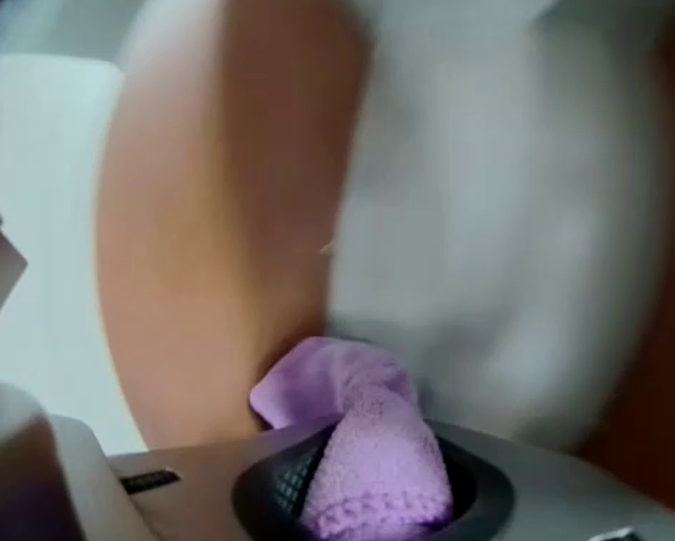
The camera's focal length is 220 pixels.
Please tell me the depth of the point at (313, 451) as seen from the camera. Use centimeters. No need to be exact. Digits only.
7

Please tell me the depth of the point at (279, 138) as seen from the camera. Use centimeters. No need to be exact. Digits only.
10

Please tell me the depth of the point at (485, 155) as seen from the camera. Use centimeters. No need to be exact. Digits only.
10

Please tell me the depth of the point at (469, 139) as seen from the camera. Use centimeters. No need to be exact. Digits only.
11

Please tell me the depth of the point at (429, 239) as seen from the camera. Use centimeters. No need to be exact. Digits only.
12

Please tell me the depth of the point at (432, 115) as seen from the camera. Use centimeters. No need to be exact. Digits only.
12

